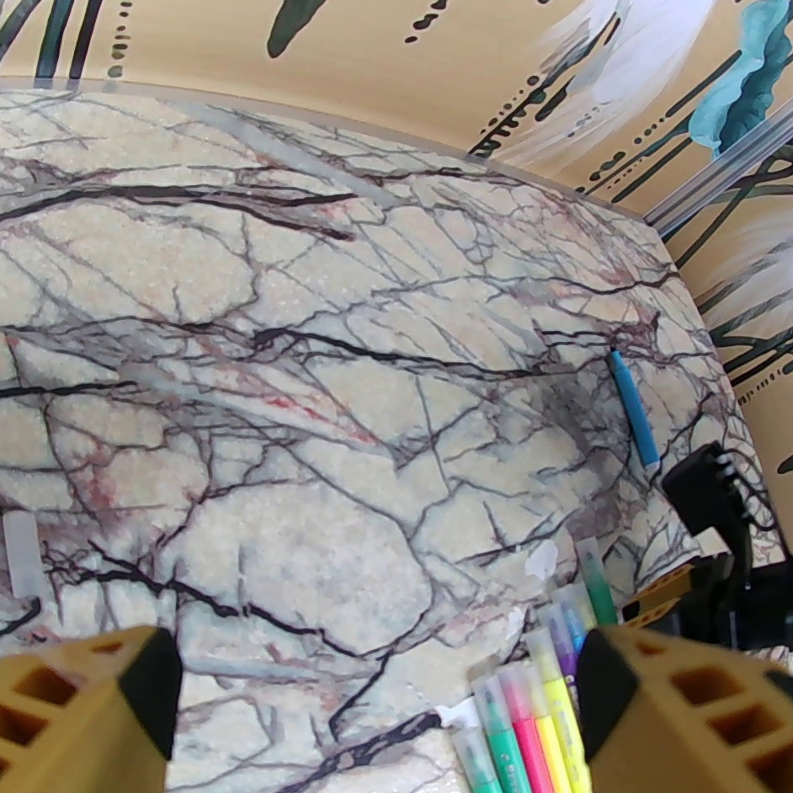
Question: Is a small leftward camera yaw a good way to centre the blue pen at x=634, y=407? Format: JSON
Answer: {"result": "no"}

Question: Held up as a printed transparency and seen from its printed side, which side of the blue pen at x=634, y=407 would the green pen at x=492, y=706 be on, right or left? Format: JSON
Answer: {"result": "left"}

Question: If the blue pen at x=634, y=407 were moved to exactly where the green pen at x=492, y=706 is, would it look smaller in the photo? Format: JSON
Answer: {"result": "no"}

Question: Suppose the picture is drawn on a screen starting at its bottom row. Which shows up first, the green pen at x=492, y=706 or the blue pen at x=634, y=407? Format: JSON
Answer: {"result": "the green pen"}

